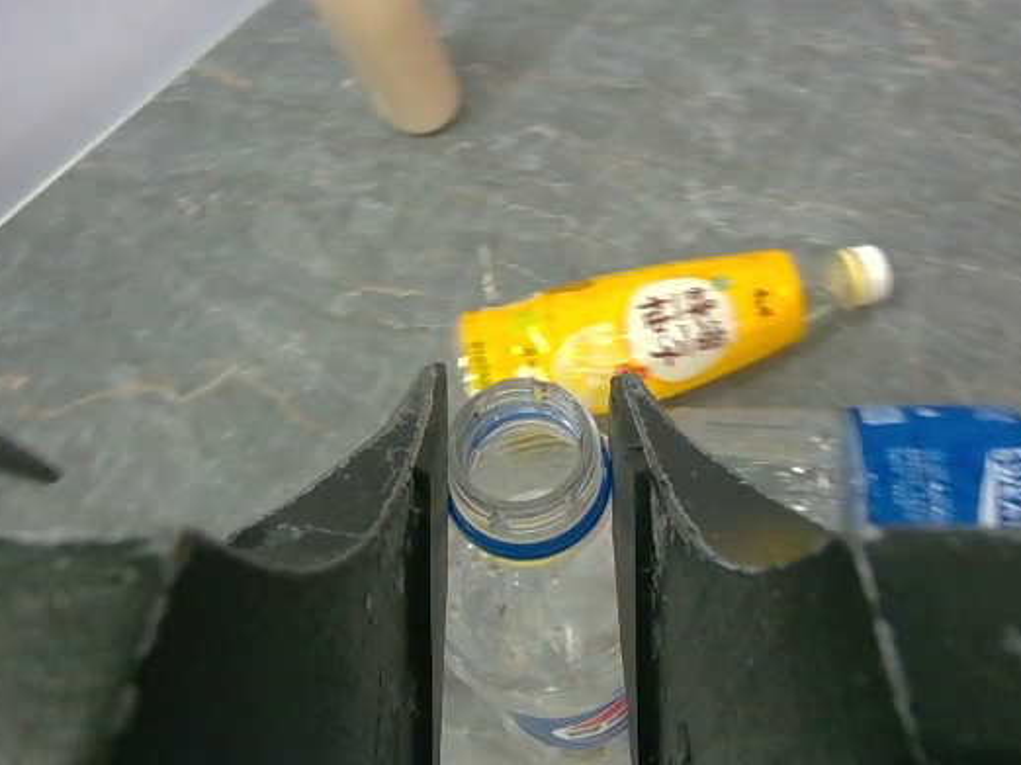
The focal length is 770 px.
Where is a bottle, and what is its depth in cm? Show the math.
Pixel: (687, 323)
Edge pixels: (663, 264), (691, 388)
Span in the image = sqrt((691 - 663)^2 + (388 - 264)^2) = 127 px
Physical span ≈ 6.3 cm
Depth = focal length * physical span / span in the image = 770 * 6.3 / 127 = 38.2 cm
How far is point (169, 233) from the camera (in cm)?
55.0
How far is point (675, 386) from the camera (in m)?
0.378
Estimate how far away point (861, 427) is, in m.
0.322
